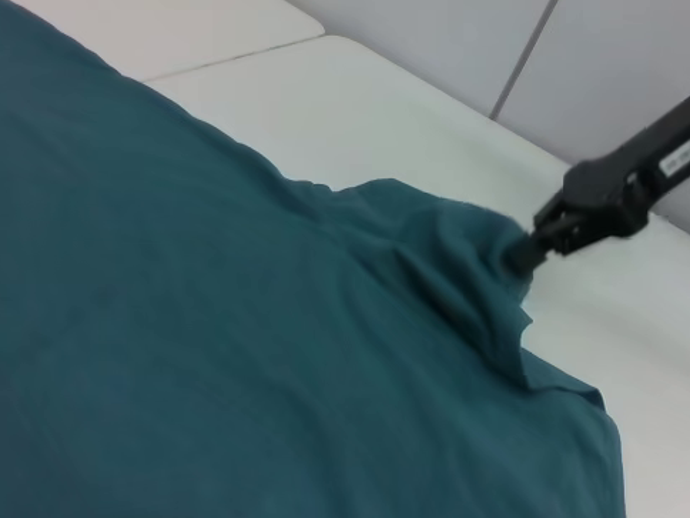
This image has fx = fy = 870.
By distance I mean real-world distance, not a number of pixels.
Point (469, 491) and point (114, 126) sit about 30.6 centimeters from each other.
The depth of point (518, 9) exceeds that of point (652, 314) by 14.3 centimeters.
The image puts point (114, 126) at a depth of 53.6 centimeters.
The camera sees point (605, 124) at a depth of 76.0 centimeters.
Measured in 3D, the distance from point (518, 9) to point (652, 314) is 30.1 centimeters.
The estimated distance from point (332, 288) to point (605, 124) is 39.0 centimeters.
